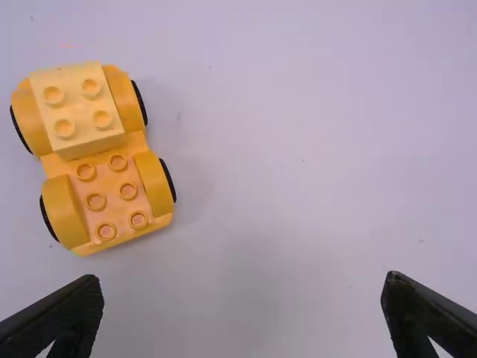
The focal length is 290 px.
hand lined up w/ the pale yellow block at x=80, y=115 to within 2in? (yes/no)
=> No
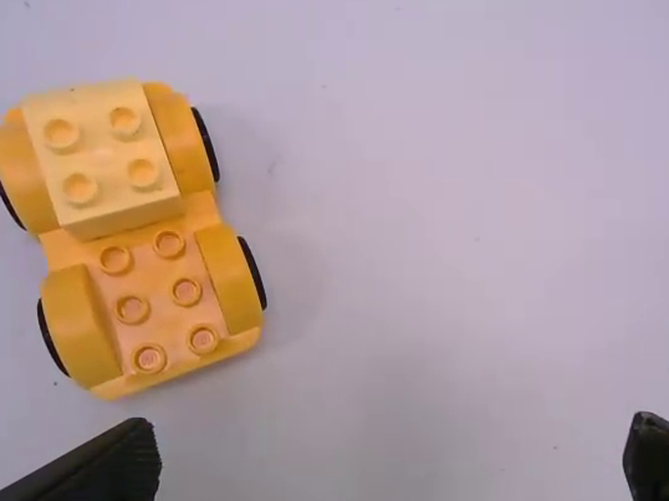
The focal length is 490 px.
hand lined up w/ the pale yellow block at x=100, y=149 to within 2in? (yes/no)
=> No
